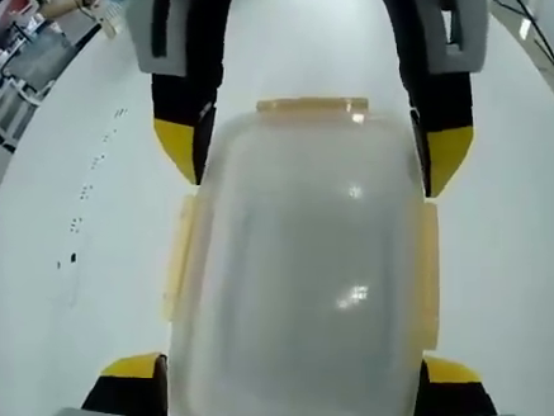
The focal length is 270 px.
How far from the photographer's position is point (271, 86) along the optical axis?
0.844 ft

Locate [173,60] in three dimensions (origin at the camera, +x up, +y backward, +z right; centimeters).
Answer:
(5.4, -8.1, -3.8)

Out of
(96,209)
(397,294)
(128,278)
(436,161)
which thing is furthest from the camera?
(96,209)

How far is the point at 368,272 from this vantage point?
0.124 meters

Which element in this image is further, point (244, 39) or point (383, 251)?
point (244, 39)

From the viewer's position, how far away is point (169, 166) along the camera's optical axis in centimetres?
24.5

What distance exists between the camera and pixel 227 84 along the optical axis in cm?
27.7

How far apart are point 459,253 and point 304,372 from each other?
5.15 inches

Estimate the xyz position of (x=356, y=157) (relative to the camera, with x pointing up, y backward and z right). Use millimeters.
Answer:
(29, -145, 44)

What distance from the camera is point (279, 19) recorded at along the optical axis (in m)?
0.325

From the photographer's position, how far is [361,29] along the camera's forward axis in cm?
27.7

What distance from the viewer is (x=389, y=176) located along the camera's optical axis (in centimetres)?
13.9

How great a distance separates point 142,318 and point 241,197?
0.137 m

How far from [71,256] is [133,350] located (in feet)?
0.483

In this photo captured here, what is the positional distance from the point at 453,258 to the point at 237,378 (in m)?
0.156

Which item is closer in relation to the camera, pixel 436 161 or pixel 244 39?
pixel 436 161

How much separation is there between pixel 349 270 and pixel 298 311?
0.032 metres

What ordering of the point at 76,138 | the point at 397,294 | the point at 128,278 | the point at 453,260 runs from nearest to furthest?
the point at 397,294
the point at 453,260
the point at 128,278
the point at 76,138

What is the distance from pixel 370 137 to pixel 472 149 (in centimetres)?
11.8

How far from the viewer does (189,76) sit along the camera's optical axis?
0.087m

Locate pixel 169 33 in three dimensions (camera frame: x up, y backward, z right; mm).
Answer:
(61, -74, -38)

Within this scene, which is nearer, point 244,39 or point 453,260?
point 453,260

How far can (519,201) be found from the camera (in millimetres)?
154
